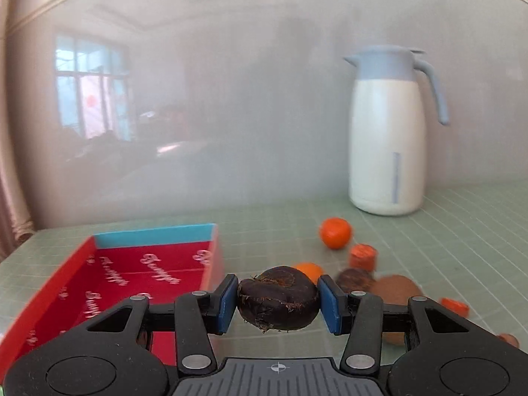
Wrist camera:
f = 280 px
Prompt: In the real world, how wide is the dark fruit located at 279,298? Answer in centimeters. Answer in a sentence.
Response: A gripper closing on the dark fruit located at 279,298 needs an opening of about 3.6 cm.

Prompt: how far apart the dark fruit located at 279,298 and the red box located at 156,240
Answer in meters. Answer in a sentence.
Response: The dark fruit located at 279,298 and the red box located at 156,240 are 0.239 m apart.

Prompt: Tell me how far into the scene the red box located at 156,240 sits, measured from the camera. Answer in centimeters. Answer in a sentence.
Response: The red box located at 156,240 appears at a camera distance of 30.5 cm.

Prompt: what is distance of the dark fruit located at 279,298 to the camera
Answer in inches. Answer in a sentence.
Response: The camera is separated from the dark fruit located at 279,298 by 4.5 in.

